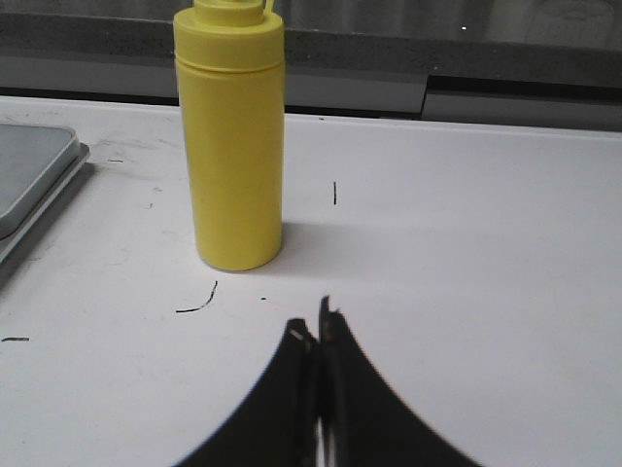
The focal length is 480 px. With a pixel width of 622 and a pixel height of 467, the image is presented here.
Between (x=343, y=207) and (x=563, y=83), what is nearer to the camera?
(x=343, y=207)

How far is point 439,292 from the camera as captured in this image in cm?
33.4

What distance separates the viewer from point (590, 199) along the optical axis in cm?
44.2

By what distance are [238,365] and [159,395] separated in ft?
0.146

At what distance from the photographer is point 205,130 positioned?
273 mm

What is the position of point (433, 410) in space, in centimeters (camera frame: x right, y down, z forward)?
(6.8, 10.1, 26.0)

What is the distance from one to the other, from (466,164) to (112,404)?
15.04 inches

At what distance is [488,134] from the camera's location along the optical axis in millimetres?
542

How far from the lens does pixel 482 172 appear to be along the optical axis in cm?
47.3

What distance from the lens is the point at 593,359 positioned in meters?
0.293

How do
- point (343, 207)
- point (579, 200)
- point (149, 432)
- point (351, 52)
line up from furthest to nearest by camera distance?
point (351, 52) > point (579, 200) > point (343, 207) > point (149, 432)

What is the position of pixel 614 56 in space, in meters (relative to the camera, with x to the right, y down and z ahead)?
(0.318, -0.171, 0.500)

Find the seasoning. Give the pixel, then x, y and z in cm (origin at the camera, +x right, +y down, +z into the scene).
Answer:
(234,146), at (-4.2, -4.4, 27.7)

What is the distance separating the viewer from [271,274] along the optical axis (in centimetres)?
33.7

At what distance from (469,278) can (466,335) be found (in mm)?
55

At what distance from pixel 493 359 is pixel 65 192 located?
35.2 centimetres

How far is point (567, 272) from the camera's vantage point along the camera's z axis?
357 mm

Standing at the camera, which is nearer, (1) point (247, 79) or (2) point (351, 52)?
(1) point (247, 79)
